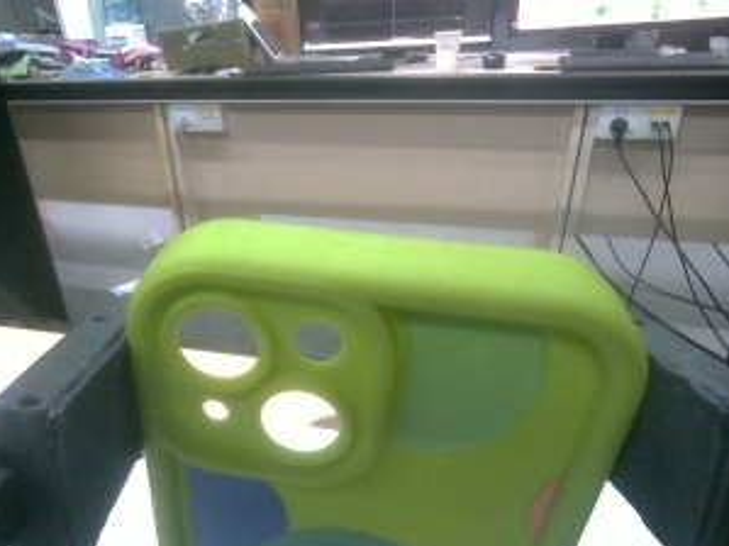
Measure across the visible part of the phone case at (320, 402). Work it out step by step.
Actual span ≈ 7.6 cm
Edges: (140, 402), (640, 402)
Apparent span = 640 - 140 = 500 px
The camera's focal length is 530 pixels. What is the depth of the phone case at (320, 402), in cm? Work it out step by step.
Depth = focal length · actual span / apparent span = 530 · 7.6 / 500 = 8.1 cm
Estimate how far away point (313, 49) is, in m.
1.766
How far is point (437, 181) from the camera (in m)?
1.554
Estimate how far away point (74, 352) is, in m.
0.076
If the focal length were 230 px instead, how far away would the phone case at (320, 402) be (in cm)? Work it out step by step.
Depth = focal length · actual span / apparent span = 230 · 7.6 / 500 = 3.5 cm
